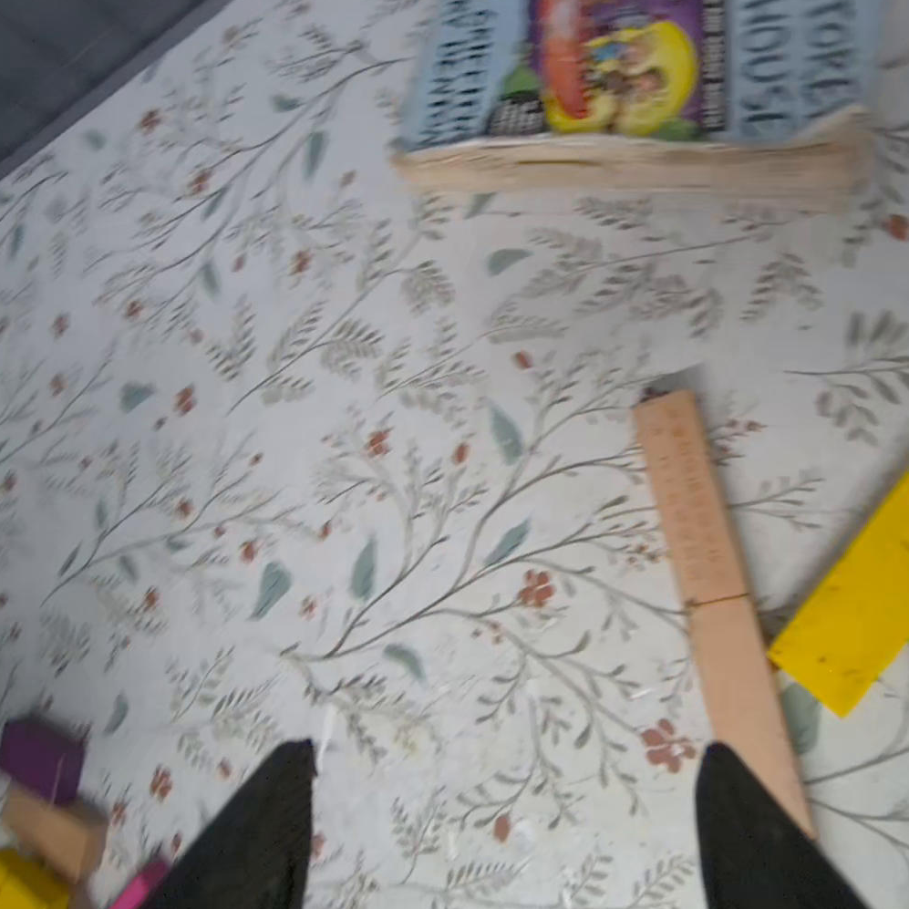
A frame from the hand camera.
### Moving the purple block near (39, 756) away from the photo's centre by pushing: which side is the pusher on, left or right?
Right.

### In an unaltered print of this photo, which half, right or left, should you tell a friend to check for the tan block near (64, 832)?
Left.

